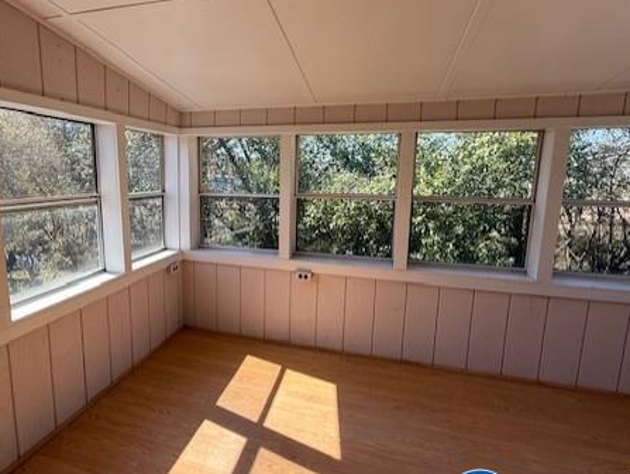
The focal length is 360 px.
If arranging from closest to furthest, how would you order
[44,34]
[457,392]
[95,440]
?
[44,34]
[95,440]
[457,392]

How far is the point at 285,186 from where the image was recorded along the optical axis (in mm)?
3082

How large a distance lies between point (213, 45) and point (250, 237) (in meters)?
1.79

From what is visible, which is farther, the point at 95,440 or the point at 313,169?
the point at 313,169

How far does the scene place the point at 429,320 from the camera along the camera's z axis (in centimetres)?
303

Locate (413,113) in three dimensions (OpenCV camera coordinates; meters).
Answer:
(0.70, -0.91, 2.76)

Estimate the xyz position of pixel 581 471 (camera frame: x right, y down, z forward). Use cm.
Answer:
(136, 122, 215)

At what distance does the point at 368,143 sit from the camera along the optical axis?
9.81ft

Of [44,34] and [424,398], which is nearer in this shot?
[44,34]

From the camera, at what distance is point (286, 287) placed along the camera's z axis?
321cm

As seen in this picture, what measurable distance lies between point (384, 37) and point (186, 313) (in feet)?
9.35

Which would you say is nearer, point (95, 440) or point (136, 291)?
point (95, 440)

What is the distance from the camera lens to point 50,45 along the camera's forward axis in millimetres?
1689

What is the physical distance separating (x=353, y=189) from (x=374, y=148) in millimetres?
364

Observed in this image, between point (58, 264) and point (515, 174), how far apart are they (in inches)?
126

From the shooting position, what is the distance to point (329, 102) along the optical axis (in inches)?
109

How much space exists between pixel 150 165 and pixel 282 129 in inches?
46.1

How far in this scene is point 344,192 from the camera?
310 cm

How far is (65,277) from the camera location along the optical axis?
2117mm

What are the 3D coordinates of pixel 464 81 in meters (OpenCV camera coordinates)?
(0.88, -0.95, 2.34)

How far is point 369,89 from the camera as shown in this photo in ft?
8.17

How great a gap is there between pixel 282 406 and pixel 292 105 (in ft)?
7.17

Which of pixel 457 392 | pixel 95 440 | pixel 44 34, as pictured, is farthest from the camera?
pixel 457 392
